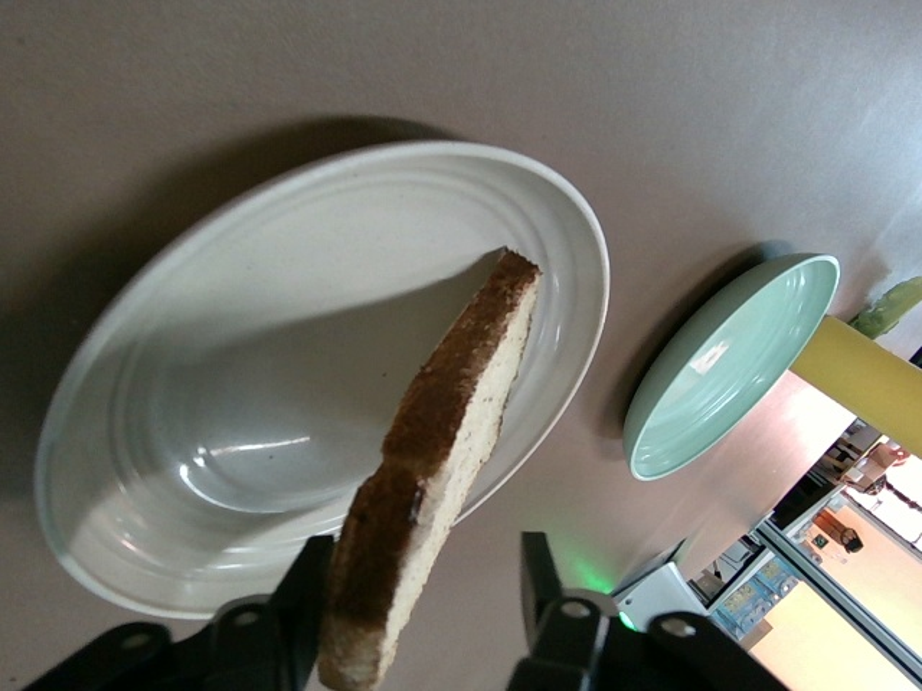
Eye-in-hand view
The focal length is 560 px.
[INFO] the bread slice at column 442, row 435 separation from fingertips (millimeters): 47
